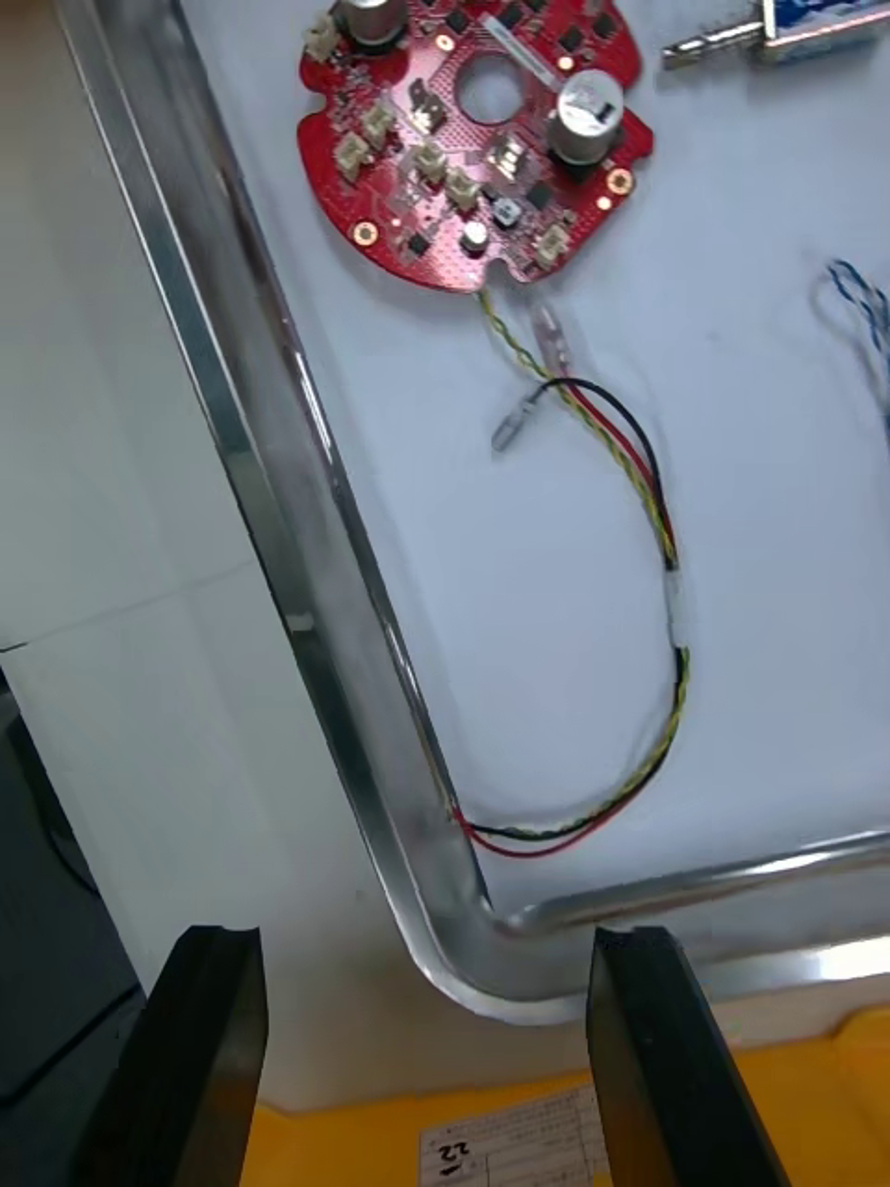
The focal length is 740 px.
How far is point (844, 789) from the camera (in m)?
0.22
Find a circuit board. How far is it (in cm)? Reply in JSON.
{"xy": [394, 154], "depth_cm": 19.2}
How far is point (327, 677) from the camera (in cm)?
21.0
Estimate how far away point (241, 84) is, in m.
0.20
